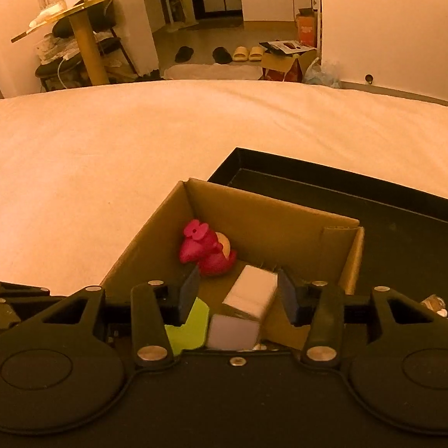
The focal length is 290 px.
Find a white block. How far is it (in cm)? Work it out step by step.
Position in the image: (250, 292)
Edge pixels: (235, 281), (272, 300)
Size in pixels = √((272 - 235)² + (300 - 281)²) = 42 px
Real size ≈ 3.6 cm
Distance from the camera = focal length × real size / size in pixels = 290 × 3.6 / 42 = 24.9 cm
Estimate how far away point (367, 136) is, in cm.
41.4
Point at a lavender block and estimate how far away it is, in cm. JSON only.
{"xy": [233, 331], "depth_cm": 19.5}
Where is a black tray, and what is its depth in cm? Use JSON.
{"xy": [423, 236], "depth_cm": 28.3}
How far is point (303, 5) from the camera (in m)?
2.069
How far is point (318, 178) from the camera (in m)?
0.351
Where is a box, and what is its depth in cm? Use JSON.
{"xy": [268, 217], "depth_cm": 22.9}
